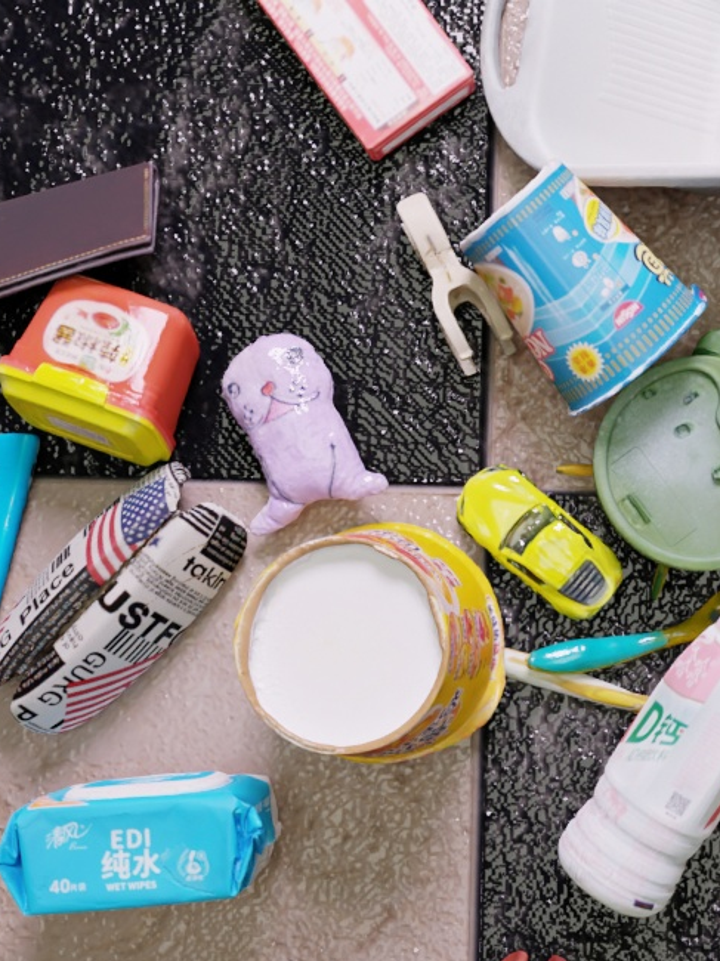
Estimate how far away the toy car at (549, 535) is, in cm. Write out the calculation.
Opposite edges: (466, 481), (610, 601)
Actual span ≈ 10.5 cm
Span in pixels = sqrt((610 - 466)^2 + (601 - 481)^2) = 187 px
Focal length ≈ 1360 px
Depth = focal length * actual span / span in pixels = 1360 * 10.5 / 187 = 76.4 cm
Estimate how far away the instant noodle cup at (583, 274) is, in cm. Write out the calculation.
Opposite edges: (505, 203), (649, 367)
Actual span ≈ 11.7 cm
Span in pixels = sqrt((649 - 505)^2 + (367 - 203)^2) = 218 px
Depth = focal length * actual span / span in pixels = 1360 * 11.7 / 218 = 73.0 cm
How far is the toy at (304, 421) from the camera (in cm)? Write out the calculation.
Opposite edges: (259, 337), (322, 500)
Actual span ≈ 9.8 cm
Span in pixels = sqrt((322 - 259)^2 + (500 - 337)^2) = 175 px
Depth = focal length * actual span / span in pixels = 1360 * 9.8 / 175 = 76.2 cm
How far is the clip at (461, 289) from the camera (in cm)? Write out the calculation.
Opposite edges: (397, 205), (478, 368)
Actual span ≈ 10.1 cm
Span in pixels = sqrt((478 - 397)^2 + (368 - 205)^2) = 182 px
Depth = focal length * actual span / span in pixels = 1360 * 10.1 / 182 = 75.5 cm
